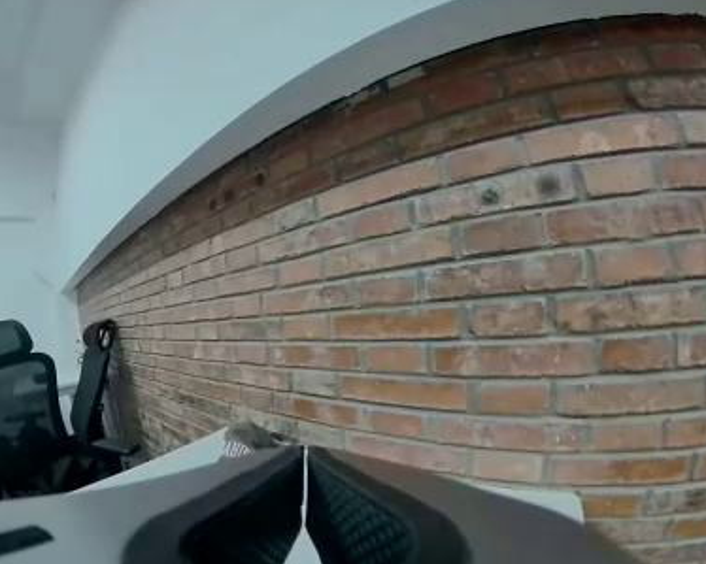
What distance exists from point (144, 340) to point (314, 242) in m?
0.992

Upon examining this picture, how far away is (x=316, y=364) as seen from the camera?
0.559 meters

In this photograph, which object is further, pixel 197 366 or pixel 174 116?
pixel 197 366

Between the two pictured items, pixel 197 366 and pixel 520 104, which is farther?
pixel 197 366

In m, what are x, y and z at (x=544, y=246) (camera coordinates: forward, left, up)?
(0.375, -0.269, 0.053)

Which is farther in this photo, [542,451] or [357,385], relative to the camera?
[357,385]

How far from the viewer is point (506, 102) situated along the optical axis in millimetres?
388

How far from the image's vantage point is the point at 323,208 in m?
0.547

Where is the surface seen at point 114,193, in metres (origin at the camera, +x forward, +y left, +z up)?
(0.818, 0.864, 0.354)

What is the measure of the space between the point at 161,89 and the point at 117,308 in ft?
3.747

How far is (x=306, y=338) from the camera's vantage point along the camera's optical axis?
22.44 inches

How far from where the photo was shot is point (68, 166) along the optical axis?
146.4cm

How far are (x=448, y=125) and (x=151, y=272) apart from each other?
1083mm

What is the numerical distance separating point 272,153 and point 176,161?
23.2 cm

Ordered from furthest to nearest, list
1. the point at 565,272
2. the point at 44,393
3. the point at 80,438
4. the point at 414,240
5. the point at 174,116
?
the point at 80,438 → the point at 44,393 → the point at 174,116 → the point at 414,240 → the point at 565,272

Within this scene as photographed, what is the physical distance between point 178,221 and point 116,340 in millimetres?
1003

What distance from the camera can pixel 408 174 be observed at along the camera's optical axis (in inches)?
18.42

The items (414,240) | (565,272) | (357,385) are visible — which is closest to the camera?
(565,272)

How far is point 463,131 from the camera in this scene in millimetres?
423

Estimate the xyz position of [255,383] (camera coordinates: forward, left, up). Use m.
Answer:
(0.649, 0.237, -0.254)

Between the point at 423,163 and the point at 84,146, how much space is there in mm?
1929

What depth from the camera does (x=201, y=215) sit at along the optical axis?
0.756m

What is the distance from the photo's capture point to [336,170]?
0.532 meters
